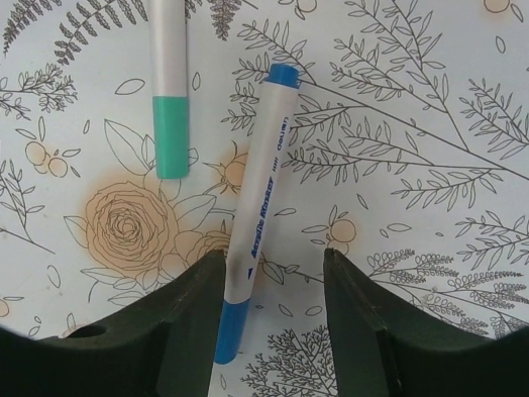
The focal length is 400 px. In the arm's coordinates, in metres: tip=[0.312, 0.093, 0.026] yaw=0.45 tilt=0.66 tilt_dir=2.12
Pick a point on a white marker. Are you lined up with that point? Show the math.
White marker: pixel (280, 91)
Spot straight below the gripper: (276, 246)
Gap right in the picture ≈ 0.003 m
Gap up in the picture ≈ 0.061 m
Picture right, in the arm's axes = (cos(yaw), sin(yaw)) = (cos(0.45), sin(0.45)) = (0.900, 0.435)
Picture up, in the arm's axes = (-sin(yaw), cos(yaw)) = (-0.435, 0.900)
Move = gap right × picture right + gap up × picture up = 0.003 × (0.900, 0.435) + 0.061 × (-0.435, 0.900) = (-0.024, 0.056) m
Goal = tip + move = (0.312, 0.093) + (-0.024, 0.056) = (0.288, 0.149) m
Distance to move = √((-0.024)² + 0.056²) = 0.061 m
Lined up (within 0.02 m)? 0.061 ≥ 0.02, so no
